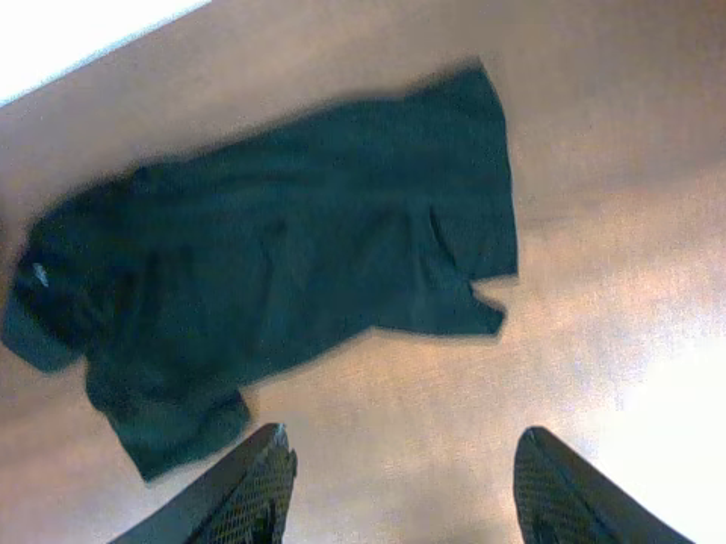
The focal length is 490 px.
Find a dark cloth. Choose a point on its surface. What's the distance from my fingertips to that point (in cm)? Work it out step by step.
Where the fingertips would meet: pixel (400, 450), depth ~ 9.5 cm
Dark cloth: pixel (306, 236), depth ~ 51.4 cm
Ahead = object depth - fingertip depth = 51.4 - 9.5 = 41.9 cm
Right of the fingertips ~ -9.9 cm
Down from the fingertips ~ -7.0 cm
Straight-line distance = sqrt(ahead**2 + right**2 + down**2) = sqrt(41.9**2 + (-9.9)**2 + (-7.0)**2) = 43.6 cm
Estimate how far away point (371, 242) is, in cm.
49.9
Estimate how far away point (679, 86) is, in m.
0.461
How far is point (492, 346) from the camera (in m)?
0.470
